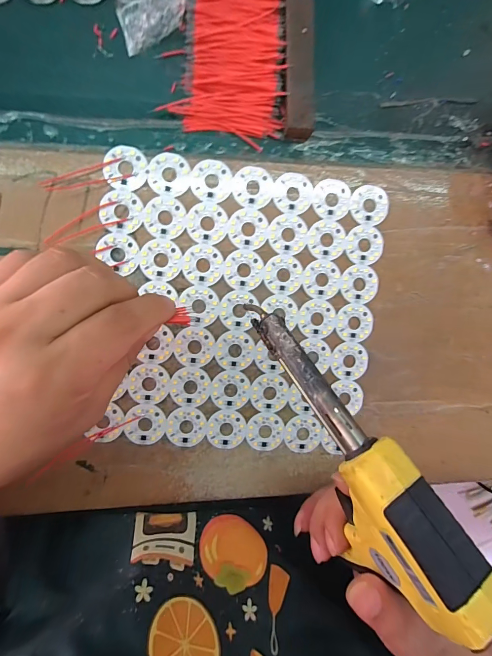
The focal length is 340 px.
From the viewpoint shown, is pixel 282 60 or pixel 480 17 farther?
pixel 480 17

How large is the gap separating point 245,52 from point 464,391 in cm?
31.6

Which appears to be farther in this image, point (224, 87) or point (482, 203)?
point (482, 203)

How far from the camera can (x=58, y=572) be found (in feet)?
0.762

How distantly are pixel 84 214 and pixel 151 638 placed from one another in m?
0.257

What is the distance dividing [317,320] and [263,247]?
0.071 metres

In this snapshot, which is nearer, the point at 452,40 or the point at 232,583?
the point at 232,583

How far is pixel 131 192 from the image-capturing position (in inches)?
9.54

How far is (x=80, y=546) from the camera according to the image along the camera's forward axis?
24.3cm

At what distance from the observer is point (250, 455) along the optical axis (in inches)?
10.78

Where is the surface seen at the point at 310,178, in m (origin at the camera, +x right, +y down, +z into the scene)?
(0.049, -0.114, 0.257)

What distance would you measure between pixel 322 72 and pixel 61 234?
22.8 cm

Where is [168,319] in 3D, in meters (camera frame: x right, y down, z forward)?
(-0.044, -0.005, 0.193)

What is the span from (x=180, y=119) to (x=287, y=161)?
8.5 centimetres

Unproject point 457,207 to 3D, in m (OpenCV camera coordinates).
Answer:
(0.172, -0.098, 0.277)

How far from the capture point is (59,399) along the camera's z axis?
0.142 meters

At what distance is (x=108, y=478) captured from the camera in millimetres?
261

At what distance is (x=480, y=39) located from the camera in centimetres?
27.0

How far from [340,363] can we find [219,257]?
0.126 metres

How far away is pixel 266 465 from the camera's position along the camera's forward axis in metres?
0.277

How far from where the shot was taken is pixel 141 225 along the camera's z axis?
24.6 centimetres
